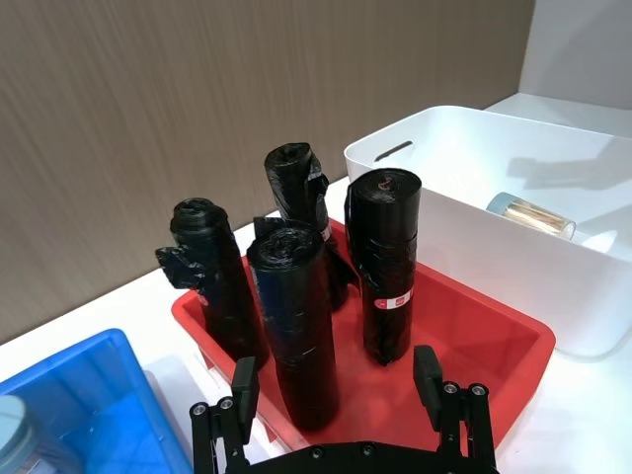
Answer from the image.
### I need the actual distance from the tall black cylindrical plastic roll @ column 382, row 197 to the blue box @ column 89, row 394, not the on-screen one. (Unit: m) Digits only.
0.280

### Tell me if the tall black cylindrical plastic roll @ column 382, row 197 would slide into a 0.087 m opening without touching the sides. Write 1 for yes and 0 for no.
1

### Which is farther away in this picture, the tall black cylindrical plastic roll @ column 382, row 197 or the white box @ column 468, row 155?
white box

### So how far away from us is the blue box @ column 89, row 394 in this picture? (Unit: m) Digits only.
0.312

